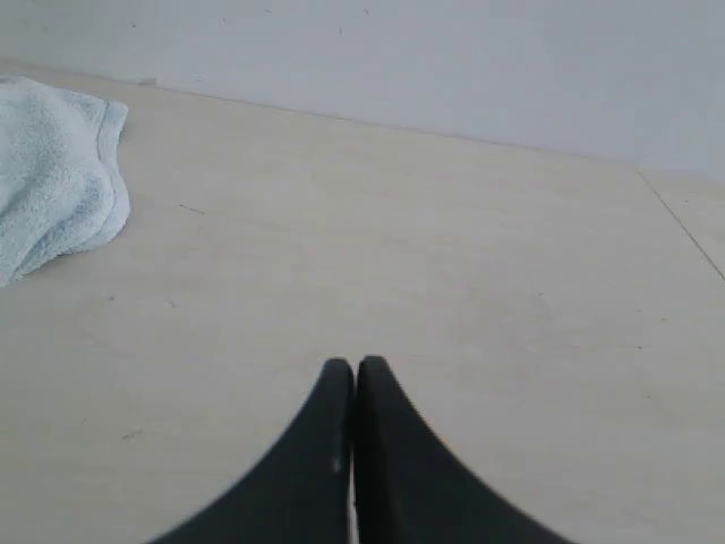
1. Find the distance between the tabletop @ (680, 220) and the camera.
59.7 cm
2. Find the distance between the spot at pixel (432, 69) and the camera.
63.8 cm
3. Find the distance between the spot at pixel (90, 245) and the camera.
39.8 cm
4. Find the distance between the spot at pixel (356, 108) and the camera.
66.8 cm
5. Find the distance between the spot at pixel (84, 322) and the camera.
34.1 cm
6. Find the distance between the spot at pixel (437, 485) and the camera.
7.2 cm
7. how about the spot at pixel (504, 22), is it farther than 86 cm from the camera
no
